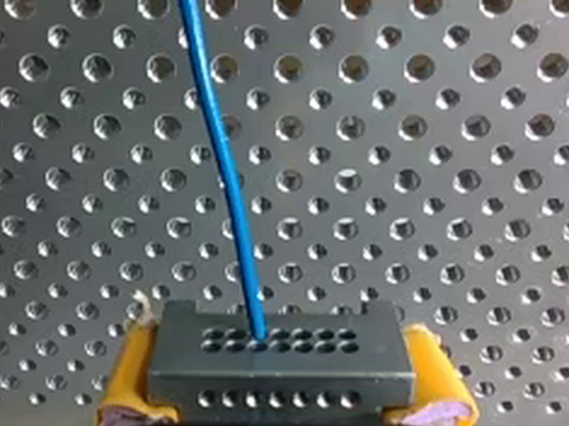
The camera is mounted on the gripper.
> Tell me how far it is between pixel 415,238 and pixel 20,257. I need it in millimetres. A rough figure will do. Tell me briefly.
Just about 146mm.
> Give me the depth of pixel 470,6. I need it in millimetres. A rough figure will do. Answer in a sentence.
I'd estimate 216mm.
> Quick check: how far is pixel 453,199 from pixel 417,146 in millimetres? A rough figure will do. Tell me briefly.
Roughly 25mm in a straight line.
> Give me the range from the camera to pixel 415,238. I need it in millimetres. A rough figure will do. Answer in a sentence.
It's about 262mm away.
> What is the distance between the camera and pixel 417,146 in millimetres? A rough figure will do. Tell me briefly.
Roughly 242mm from the viewpoint.
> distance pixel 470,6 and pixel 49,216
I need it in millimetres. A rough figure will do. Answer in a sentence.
I'd say 158mm.
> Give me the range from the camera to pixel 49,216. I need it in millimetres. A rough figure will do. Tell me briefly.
Roughly 261mm.
